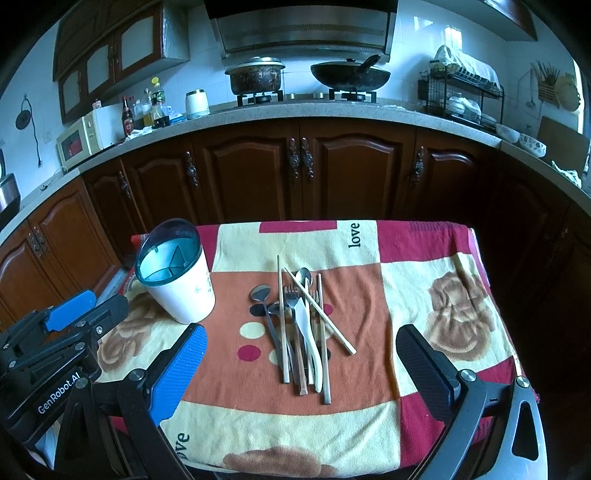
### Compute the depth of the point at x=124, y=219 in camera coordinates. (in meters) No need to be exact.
About 0.93 m.

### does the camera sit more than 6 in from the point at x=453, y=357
Yes.

